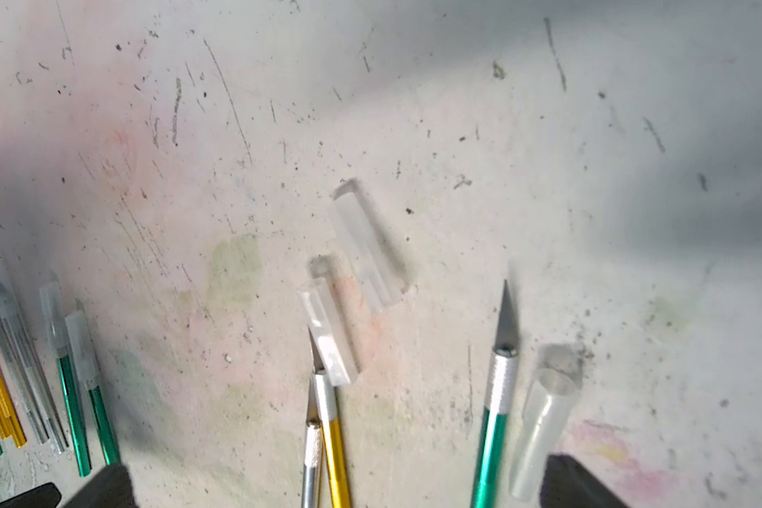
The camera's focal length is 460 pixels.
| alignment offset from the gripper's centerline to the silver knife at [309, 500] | left 0.9 cm; down 11.8 cm |
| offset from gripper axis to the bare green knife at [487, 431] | right 5.4 cm; down 4.2 cm |
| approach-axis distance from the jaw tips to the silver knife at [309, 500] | 7.4 cm |
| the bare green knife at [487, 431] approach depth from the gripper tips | 4.7 cm |
